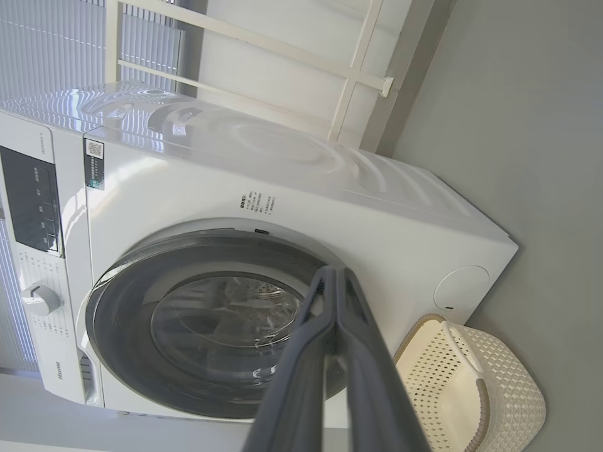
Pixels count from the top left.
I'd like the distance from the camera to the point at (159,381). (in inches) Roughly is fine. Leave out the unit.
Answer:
22
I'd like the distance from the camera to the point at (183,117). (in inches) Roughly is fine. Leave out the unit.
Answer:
21
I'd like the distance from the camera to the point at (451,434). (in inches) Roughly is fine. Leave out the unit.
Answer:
22
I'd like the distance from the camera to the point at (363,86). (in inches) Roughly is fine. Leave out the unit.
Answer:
44
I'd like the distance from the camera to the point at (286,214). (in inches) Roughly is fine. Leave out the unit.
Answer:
17
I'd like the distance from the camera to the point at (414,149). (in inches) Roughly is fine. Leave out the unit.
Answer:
39
